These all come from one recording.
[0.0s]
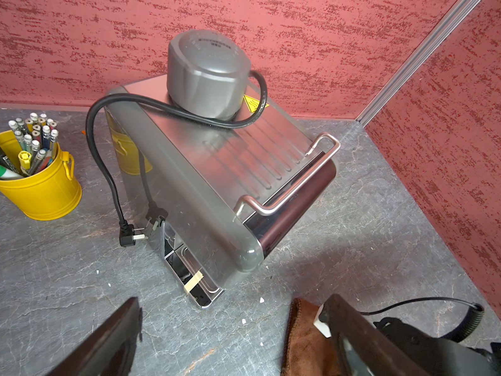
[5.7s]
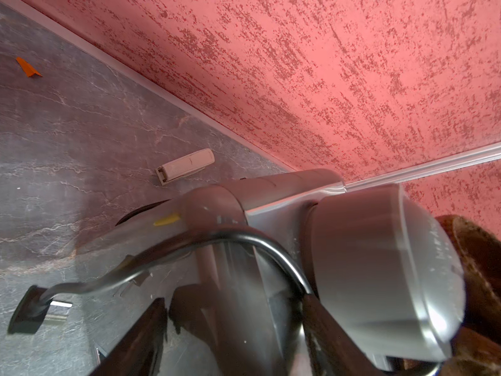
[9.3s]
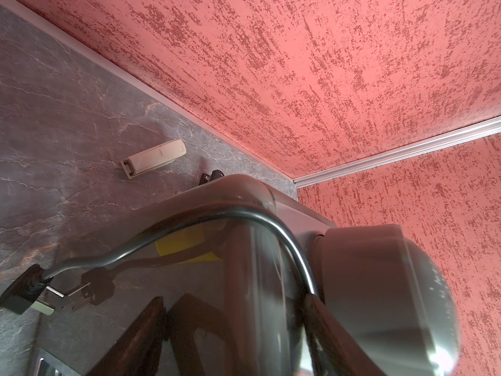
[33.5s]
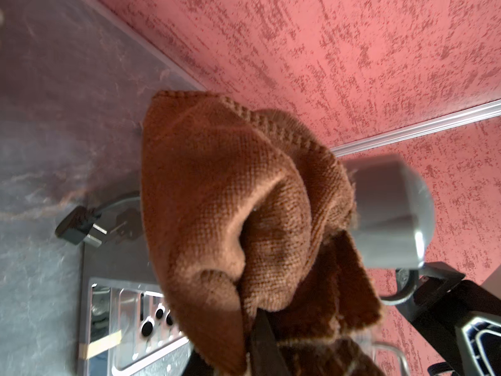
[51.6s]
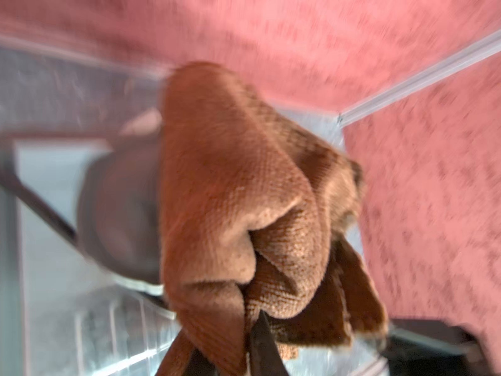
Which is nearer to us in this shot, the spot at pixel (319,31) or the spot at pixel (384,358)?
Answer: The spot at pixel (384,358).
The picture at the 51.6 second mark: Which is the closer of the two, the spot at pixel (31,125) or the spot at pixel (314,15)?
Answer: The spot at pixel (31,125).
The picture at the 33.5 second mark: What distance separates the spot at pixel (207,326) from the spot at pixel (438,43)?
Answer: Roughly 63.6 centimeters.
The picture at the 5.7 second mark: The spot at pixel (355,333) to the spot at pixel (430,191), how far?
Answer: Roughly 84.3 centimeters.
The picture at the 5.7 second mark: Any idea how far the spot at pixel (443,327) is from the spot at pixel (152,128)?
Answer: Roughly 40.1 centimeters.
